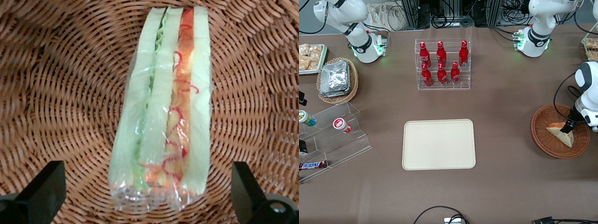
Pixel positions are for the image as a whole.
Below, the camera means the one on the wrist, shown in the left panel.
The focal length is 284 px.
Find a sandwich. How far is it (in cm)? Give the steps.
Pixel: (166, 108)
Opposite edges: (122, 108), (210, 110)
Size in the image = √((210 - 122)² + (110 - 108)²) = 88 px
True size ≈ 5.1 cm
Depth = focal length × true size / size in the image = 284 × 5.1 / 88 = 16.5 cm
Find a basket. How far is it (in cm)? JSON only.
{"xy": [31, 78], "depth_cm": 24.2}
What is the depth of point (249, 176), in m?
0.128
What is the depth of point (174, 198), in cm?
14.6
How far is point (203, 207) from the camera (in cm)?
26.4
